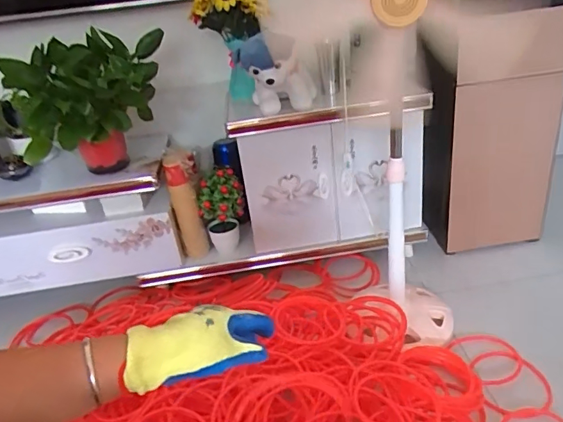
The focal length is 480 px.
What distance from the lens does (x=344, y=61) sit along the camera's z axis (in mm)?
1203

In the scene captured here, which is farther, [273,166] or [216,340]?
[273,166]

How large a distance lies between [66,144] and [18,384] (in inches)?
32.34

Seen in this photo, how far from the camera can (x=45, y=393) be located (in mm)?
428

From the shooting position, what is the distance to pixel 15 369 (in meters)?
0.42

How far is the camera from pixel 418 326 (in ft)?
3.75

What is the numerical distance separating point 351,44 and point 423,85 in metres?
0.20

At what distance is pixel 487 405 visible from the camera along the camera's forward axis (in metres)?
0.97

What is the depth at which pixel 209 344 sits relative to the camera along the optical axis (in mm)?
468

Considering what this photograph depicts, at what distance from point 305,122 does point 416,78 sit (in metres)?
0.29

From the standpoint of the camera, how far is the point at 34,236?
132.6cm

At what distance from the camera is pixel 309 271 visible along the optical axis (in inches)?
55.62

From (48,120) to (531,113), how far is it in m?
1.26

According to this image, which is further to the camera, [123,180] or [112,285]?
[112,285]

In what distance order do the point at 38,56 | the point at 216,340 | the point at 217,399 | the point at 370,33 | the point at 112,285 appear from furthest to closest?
the point at 112,285 → the point at 38,56 → the point at 370,33 → the point at 217,399 → the point at 216,340

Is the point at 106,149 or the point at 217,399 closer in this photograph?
the point at 217,399

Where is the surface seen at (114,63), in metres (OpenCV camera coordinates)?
(-0.388, -0.345, 1.135)

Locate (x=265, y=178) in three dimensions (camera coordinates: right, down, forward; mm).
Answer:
(-42, -85, 1278)

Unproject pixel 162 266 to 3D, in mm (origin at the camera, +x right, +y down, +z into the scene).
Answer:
(-335, 156, 1357)

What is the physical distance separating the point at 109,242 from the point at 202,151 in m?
0.38

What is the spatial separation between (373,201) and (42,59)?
2.965 feet

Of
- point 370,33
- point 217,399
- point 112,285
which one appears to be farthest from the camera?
point 112,285

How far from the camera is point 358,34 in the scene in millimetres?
1072
